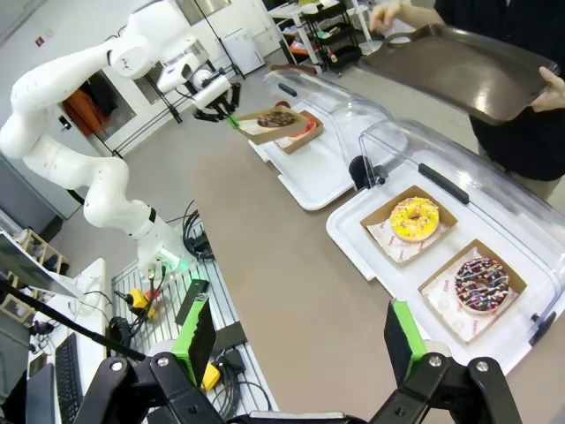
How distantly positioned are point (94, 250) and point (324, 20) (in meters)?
3.26

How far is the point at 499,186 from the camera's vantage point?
0.38 metres

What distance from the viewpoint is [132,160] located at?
374.0 cm

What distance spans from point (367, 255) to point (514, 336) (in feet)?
1.01

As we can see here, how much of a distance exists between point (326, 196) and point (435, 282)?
0.33 m

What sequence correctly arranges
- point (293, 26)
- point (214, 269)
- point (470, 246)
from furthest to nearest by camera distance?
1. point (293, 26)
2. point (214, 269)
3. point (470, 246)

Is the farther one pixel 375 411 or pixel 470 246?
pixel 470 246

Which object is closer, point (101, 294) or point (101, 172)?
point (101, 172)

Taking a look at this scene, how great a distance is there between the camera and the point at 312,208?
71.0cm

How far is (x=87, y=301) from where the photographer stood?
3.330 feet

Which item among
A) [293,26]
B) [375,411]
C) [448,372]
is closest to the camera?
[448,372]

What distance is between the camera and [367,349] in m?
0.49

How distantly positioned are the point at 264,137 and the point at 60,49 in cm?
387.8

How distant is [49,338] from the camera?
3.397 feet

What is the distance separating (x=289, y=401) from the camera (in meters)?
0.49

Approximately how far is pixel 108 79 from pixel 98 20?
30.80 inches

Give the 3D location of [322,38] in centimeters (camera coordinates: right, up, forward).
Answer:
(38.1, 171.5, 274.6)

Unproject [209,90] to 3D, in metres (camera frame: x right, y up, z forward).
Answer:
(-0.135, 0.235, 0.555)

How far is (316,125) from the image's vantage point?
0.90 metres

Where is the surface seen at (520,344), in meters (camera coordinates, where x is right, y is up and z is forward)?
(0.352, -0.189, 0.358)

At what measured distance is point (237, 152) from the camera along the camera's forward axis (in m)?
1.04

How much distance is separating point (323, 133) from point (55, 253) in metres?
3.20

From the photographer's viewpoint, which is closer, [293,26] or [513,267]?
[513,267]
